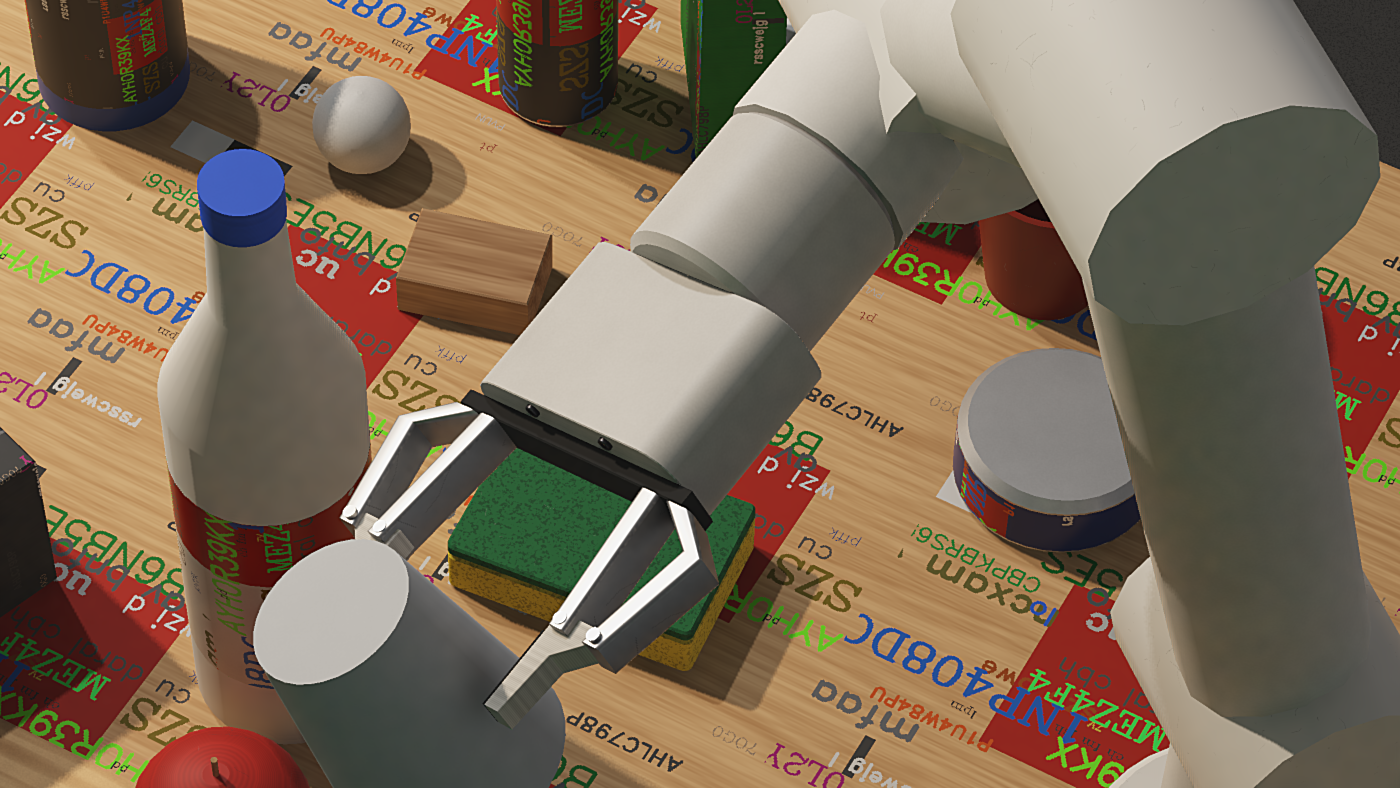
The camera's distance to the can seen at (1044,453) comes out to 6 feet.
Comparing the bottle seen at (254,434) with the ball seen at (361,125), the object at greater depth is the ball.
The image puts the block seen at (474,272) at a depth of 6 feet.
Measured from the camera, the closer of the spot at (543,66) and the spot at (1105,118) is the spot at (1105,118).
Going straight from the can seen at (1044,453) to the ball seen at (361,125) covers 1 foot.
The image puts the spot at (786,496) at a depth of 6 feet.
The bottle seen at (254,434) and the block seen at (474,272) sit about 1 foot from each other.
